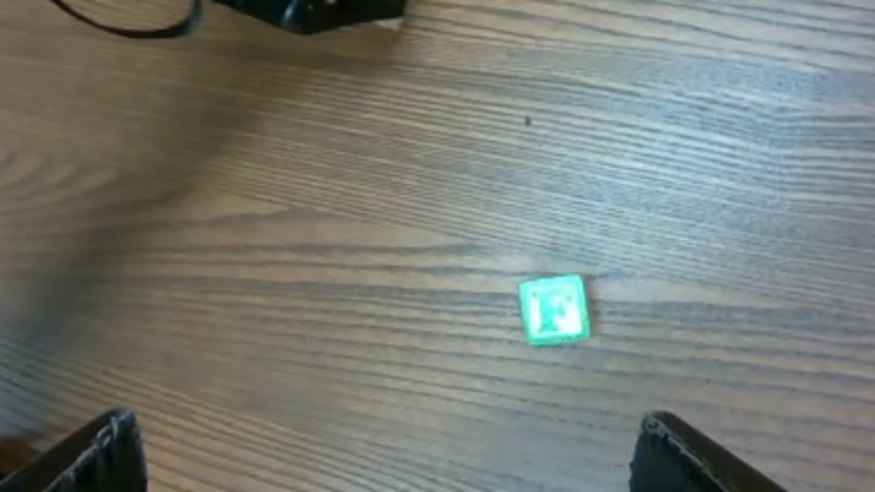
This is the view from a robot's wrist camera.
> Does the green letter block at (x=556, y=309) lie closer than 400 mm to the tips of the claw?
Yes.
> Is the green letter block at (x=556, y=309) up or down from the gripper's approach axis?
Down.
